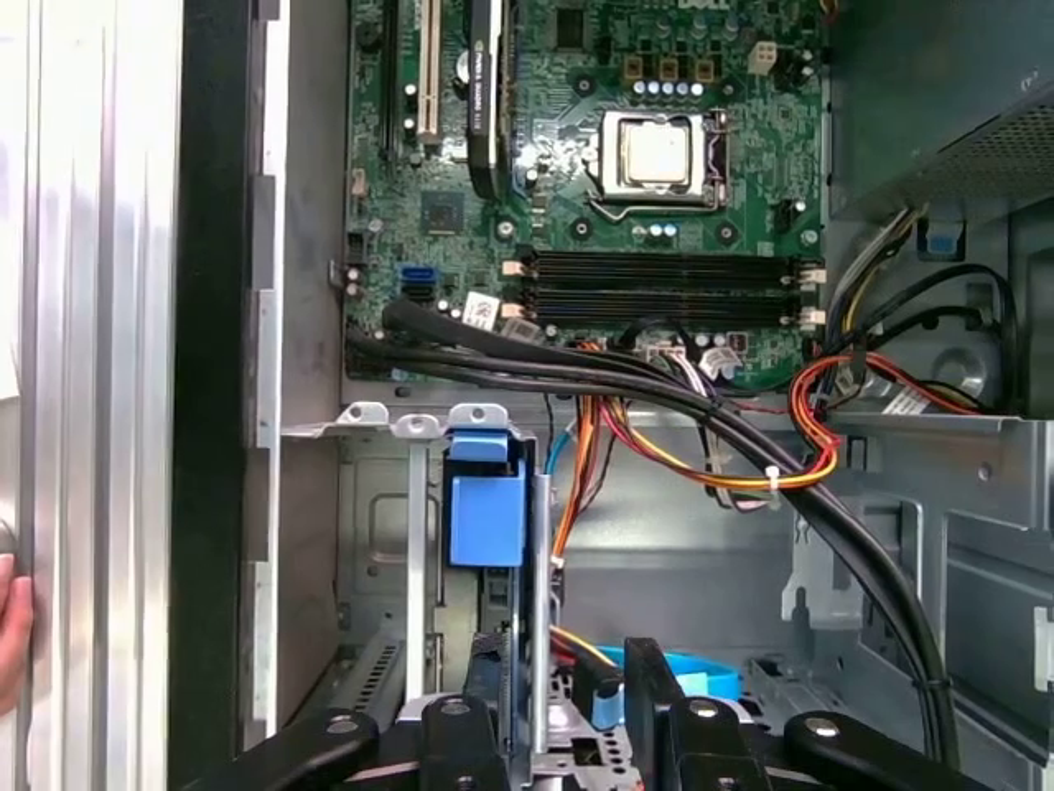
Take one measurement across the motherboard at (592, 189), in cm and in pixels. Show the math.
Physical span ≈ 24.4 cm
Edges: (348, 185), (820, 194)
Span in pixels = √((820 − 348)² + (194 − 185)²) = 472 px
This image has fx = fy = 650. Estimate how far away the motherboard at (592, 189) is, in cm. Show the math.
Depth = focal length × physical span ÷ span in pixels = 650 × 24.4 ÷ 472 = 33.6 cm
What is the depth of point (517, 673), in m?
0.20
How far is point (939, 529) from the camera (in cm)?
23.8
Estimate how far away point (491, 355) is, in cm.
26.4
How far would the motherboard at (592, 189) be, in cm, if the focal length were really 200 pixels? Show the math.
Depth = focal length × physical span ÷ span in pixels = 200 × 24.4 ÷ 472 = 10.3 cm
